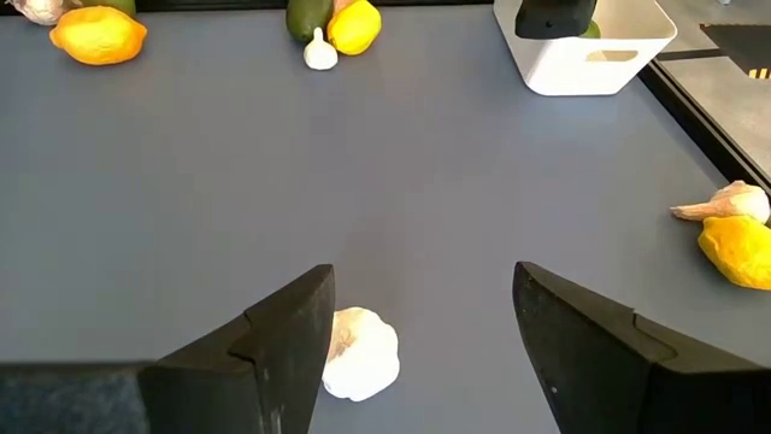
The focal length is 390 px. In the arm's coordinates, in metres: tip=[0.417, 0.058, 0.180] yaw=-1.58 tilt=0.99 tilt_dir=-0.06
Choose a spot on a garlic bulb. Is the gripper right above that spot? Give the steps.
Garlic bulb: at (363, 357)
Going straight down, the gripper lands at: (380, 412)
Offset right in the image ≈ -0.013 m
Offset up in the image ≈ 0.024 m
Image right, in the arm's axes = (cos(yaw), sin(yaw)) = (cos(-1.58), sin(-1.58)) = (-0.009, -1.000)
Image up, in the arm's axes = (-sin(yaw), cos(yaw)) = (1.000, -0.009)
Move = offset right × image right + offset up × image up = -0.013 × (-0.009, -1.000) + 0.024 × (1.000, -0.009) = (0.024, 0.013) m
Target = tip + move = (0.417, 0.058) + (0.024, 0.013) = (0.441, 0.071) m
Length of the move = √(0.024² + 0.013²) = 0.027 m
Lined up (within 0.02 m)? 0.027 ≥ 0.02, so no
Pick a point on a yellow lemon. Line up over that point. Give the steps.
Yellow lemon: at (735, 239)
Going straight down, the gripper lands at: (380, 412)
Offset right in the image ≈ 0.293 m
Offset up in the image ≈ 0.127 m
Image right, in the arm's axes = (cos(yaw), sin(yaw)) = (cos(-1.58), sin(-1.58)) = (-0.009, -1.000)
Image up, in the arm's axes = (-sin(yaw), cos(yaw)) = (1.000, -0.009)
Move = offset right × image right + offset up × image up = 0.293 × (-0.009, -1.000) + 0.127 × (1.000, -0.009) = (0.124, -0.294) m
Target = tip + move = (0.417, 0.058) + (0.124, -0.294) = (0.541, -0.236) m
Length of the move = √(0.124² + (-0.294)²) = 0.319 m
Lined up before moving (within 0.02 m)? 0.319 ≥ 0.02, so no
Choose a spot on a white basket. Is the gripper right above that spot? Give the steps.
White basket: at (569, 65)
Going straight down, the gripper lands at: (380, 412)
Offset right in the image ≈ 0.203 m
Offset up in the image ≈ 0.338 m
Image right, in the arm's axes = (cos(yaw), sin(yaw)) = (cos(-1.58), sin(-1.58)) = (-0.009, -1.000)
Image up, in the arm's axes = (-sin(yaw), cos(yaw)) = (1.000, -0.009)
Move = offset right × image right + offset up × image up = 0.203 × (-0.009, -1.000) + 0.338 × (1.000, -0.009) = (0.336, -0.206) m
Target = tip + move = (0.417, 0.058) + (0.336, -0.206) = (0.753, -0.148) m
Length of the move = √(0.336² + (-0.206)²) = 0.394 m
Lined up (within 0.02 m)? 0.394 ≥ 0.02, so no
